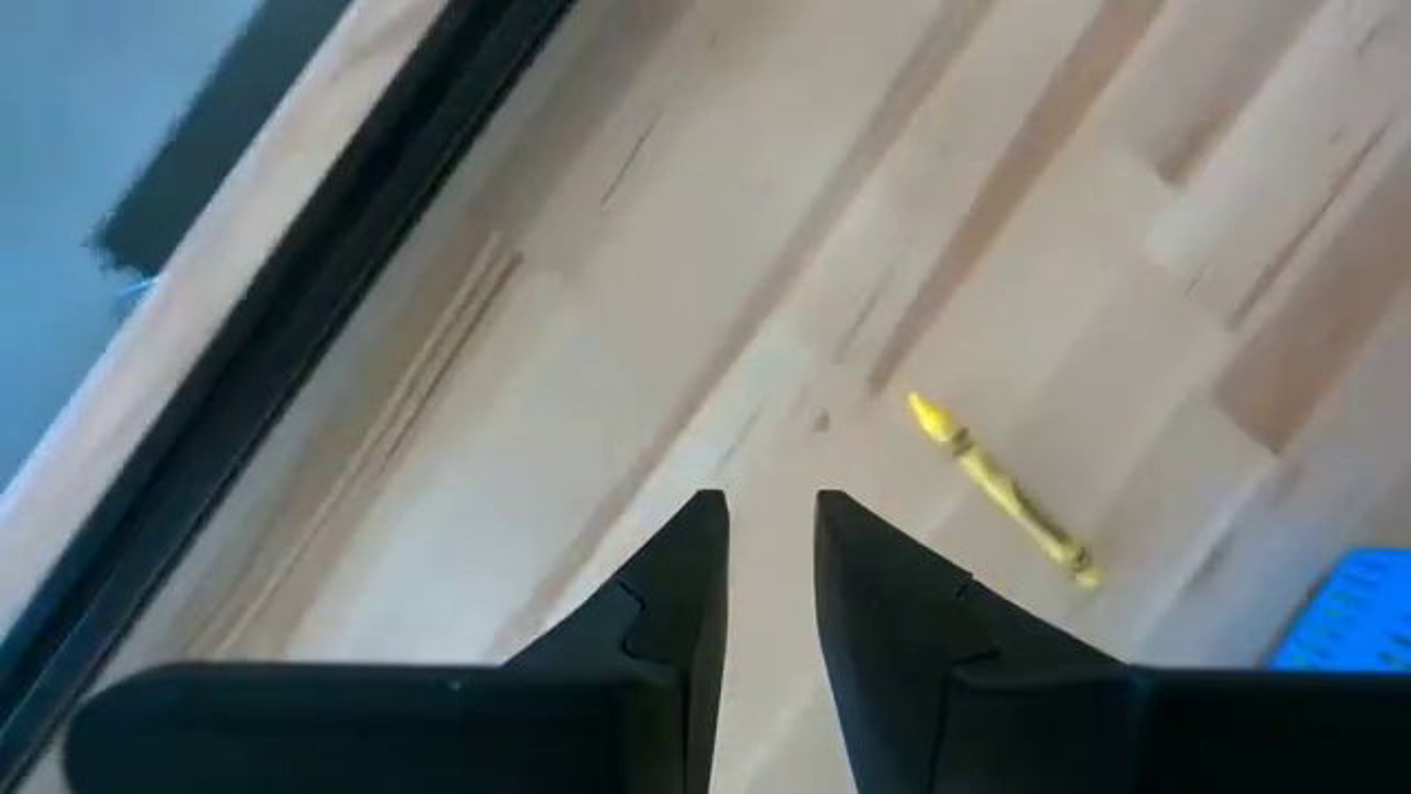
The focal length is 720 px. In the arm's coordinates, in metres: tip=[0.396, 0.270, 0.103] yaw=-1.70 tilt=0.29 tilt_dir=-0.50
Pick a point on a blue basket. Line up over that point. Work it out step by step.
Blue basket: pixel (1350, 636)
Going straight down, the gripper lands at: (707, 439)
Gap right in the picture: about 0.214 m
Gap up in the picture: about -0.067 m
Picture right, in the arm's axes = (cos(yaw), sin(yaw)) = (cos(-1.70), sin(-1.70)) = (-0.129, -0.992)
Picture up, in the arm's axes = (-sin(yaw), cos(yaw)) = (0.992, -0.129)
Move = gap right * picture right + gap up * picture up = 0.214 * (-0.129, -0.992) + (-0.067) * (0.992, -0.129) = (-0.094, -0.204) m
New position = tip + move = (0.396, 0.270) + (-0.094, -0.204) = (0.302, 0.066) m
Distance to move = sqrt((-0.094)^2 + (-0.204)^2) = 0.225 m
Lined up to begin with (within 0.02 m)? 0.225 >= 0.02, so no
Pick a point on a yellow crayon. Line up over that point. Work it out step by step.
Yellow crayon: pixel (938, 422)
Going straight down, the gripper lands at: (707, 439)
Gap right in the picture: about 0.073 m
Gap up in the picture: about 0.004 m
Picture right, in the arm's axes = (cos(yaw), sin(yaw)) = (cos(-1.70), sin(-1.70)) = (-0.129, -0.992)
Picture up, in the arm's axes = (-sin(yaw), cos(yaw)) = (0.992, -0.129)
Move = gap right * picture right + gap up * picture up = 0.073 * (-0.129, -0.992) + 0.004 * (0.992, -0.129) = (-0.005, -0.073) m
New position = tip + move = (0.396, 0.270) + (-0.005, -0.073) = (0.391, 0.197) m
Distance to move = sqrt((-0.005)^2 + (-0.073)^2) = 0.073 m
Lined up to begin with (within 0.02 m)? 0.073 >= 0.02, so no
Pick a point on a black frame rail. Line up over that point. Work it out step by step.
Black frame rail: pixel (437, 102)
Going straight down, the gripper lands at: (707, 439)
Gap right in the picture: about -0.071 m
Gap up in the picture: about 0.091 m
Picture right, in the arm's axes = (cos(yaw), sin(yaw)) = (cos(-1.70), sin(-1.70)) = (-0.129, -0.992)
Picture up, in the arm's axes = (-sin(yaw), cos(yaw)) = (0.992, -0.129)
Move = gap right * picture right + gap up * picture up = -0.071 * (-0.129, -0.992) + 0.091 * (0.992, -0.129) = (0.099, 0.059) m
New position = tip + move = (0.396, 0.270) + (0.099, 0.059) = (0.495, 0.329) m
Distance to move = sqrt(0.099^2 + 0.059^2) = 0.115 m
Lined up to begin with (within 0.02 m)? 0.115 >= 0.02, so no
